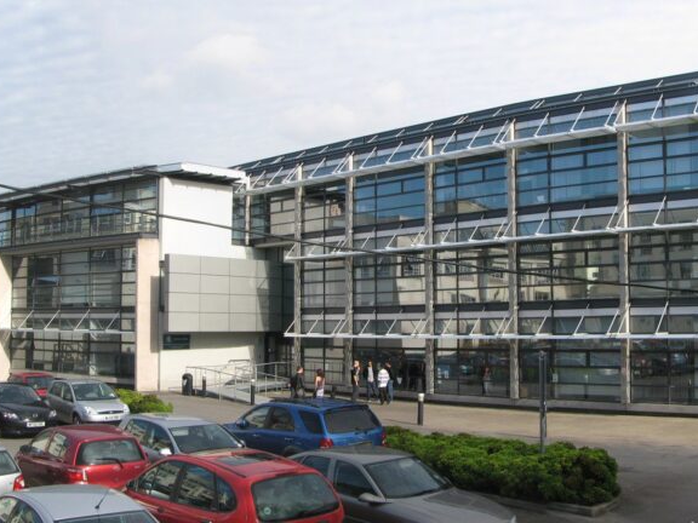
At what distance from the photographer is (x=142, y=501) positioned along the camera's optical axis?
10.4 m

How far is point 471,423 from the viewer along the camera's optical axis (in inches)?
1040

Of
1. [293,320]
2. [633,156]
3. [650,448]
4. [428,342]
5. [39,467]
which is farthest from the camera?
[293,320]

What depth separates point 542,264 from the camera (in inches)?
1182

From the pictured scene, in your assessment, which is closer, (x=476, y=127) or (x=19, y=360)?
(x=476, y=127)

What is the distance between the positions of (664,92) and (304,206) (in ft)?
58.3

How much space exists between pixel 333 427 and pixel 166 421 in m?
3.27

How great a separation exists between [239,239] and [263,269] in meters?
2.37

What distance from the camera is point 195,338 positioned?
39.6m

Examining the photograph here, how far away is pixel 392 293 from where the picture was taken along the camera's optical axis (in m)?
35.2

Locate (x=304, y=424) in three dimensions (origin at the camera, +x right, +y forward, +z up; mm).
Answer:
(-899, 16161, -3312)

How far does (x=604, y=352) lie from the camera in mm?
28287

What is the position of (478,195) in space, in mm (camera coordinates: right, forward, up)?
(5211, 32070, 2666)

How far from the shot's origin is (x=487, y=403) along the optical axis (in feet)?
102

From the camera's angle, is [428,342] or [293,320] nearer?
[428,342]

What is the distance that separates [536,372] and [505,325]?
214 centimetres

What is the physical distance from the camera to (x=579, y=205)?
28.8 m

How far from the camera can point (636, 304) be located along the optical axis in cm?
2752

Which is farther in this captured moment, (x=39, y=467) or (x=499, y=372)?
(x=499, y=372)

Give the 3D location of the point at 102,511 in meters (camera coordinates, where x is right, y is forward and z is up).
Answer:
(-2.52, 8.14, -2.56)

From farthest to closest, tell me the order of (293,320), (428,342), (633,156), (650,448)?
1. (293,320)
2. (428,342)
3. (633,156)
4. (650,448)

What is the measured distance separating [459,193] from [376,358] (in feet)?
27.9

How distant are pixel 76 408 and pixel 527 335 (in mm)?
15868
